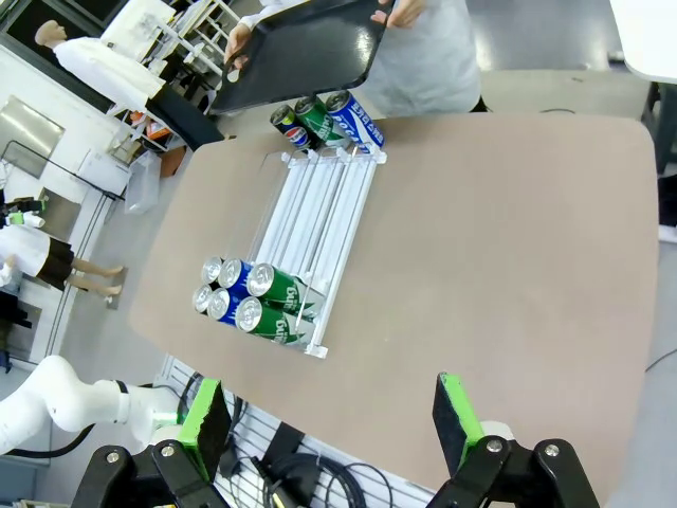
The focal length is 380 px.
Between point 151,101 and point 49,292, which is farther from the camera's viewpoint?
point 49,292

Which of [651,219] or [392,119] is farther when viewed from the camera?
[392,119]

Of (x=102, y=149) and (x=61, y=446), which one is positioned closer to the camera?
(x=61, y=446)

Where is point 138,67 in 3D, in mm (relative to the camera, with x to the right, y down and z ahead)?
(-1224, -1201, 1911)

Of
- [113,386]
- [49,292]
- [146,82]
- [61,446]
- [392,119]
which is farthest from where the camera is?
[49,292]

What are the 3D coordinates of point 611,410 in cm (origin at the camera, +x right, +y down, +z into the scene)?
(33.0, 17.6, 36.1)

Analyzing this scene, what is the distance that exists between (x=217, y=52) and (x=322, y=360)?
11.586 feet

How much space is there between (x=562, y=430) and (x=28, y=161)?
187.73 inches

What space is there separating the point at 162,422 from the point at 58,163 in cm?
401.9

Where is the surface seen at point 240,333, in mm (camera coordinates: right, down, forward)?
(-193, 136, 733)

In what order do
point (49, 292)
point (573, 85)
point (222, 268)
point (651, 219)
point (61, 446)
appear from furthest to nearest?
point (49, 292) > point (61, 446) > point (573, 85) > point (222, 268) > point (651, 219)

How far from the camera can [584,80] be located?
4.626ft

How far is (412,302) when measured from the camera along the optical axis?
562mm

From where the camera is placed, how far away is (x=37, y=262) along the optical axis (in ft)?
7.56

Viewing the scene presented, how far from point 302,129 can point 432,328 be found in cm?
46.9

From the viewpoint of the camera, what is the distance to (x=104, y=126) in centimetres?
379.9

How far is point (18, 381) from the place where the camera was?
316.0 cm

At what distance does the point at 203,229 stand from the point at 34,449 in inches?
174.96

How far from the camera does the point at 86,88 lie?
350.6cm

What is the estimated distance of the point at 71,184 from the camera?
3.61 meters

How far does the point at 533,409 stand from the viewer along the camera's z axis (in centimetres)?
41.8

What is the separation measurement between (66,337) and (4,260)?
1927 mm

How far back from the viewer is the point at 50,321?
3.57 meters
